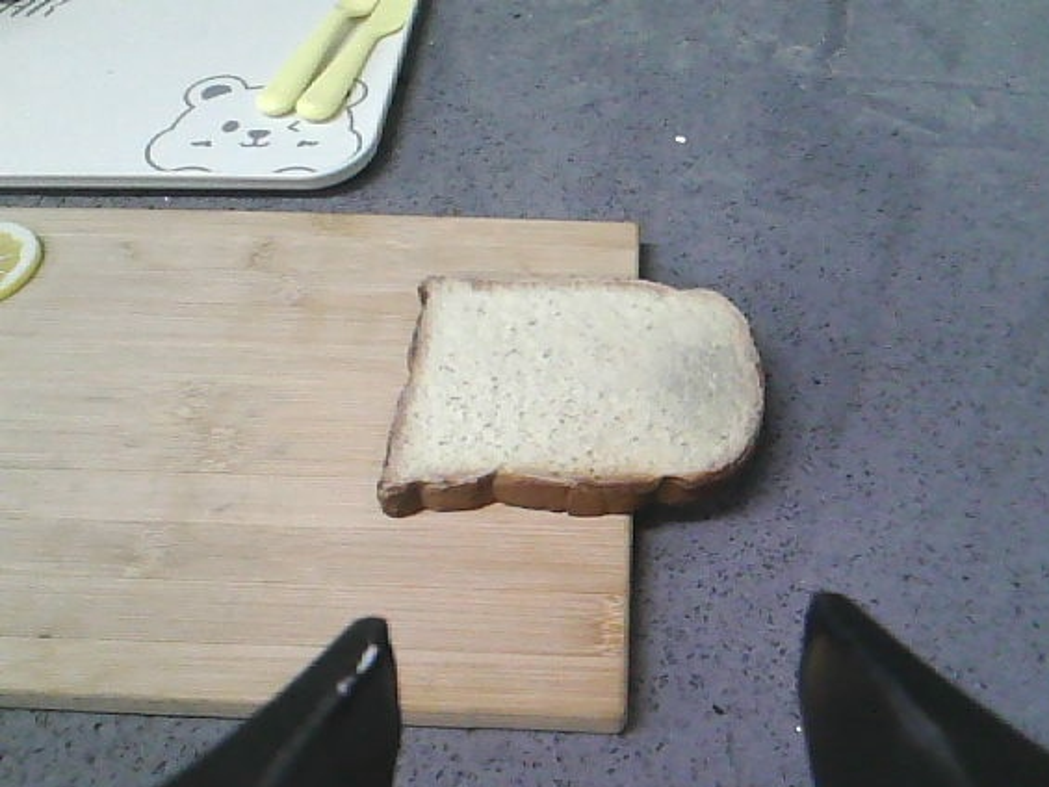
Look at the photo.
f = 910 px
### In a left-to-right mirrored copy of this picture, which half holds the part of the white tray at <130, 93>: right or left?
right

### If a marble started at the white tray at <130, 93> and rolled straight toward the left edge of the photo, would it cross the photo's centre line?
no

